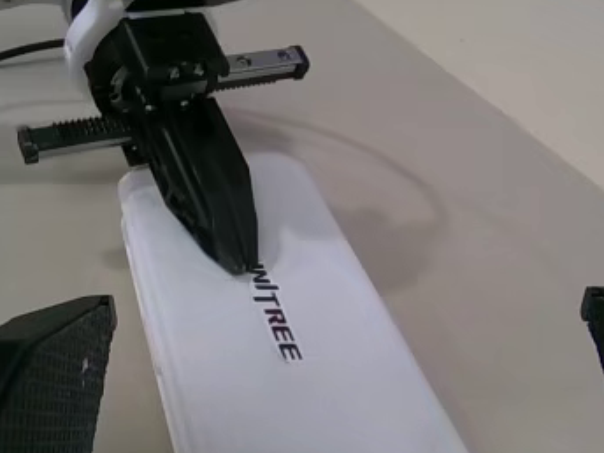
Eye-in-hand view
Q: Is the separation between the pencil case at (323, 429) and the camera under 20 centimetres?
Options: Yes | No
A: No
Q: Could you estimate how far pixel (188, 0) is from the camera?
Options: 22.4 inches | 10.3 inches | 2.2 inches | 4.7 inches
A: 10.3 inches
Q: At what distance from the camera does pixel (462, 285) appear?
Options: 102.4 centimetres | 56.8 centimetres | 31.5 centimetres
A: 31.5 centimetres
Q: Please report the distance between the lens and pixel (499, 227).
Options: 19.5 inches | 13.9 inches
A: 13.9 inches
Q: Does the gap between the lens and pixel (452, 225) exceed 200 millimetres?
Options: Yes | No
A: Yes
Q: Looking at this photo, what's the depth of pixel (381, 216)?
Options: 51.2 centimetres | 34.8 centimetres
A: 34.8 centimetres
